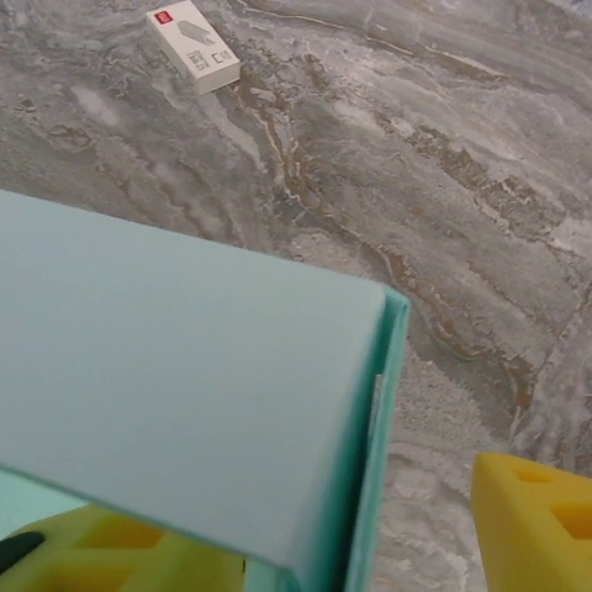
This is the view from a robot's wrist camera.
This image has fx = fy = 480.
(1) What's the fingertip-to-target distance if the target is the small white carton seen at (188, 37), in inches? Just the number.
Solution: 11
